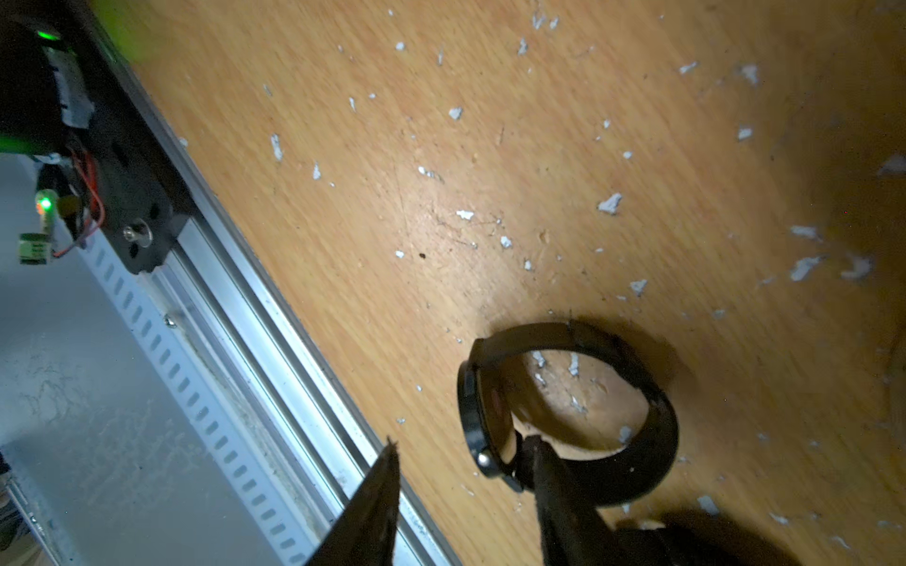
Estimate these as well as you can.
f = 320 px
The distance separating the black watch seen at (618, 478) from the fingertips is 2.5 inches.
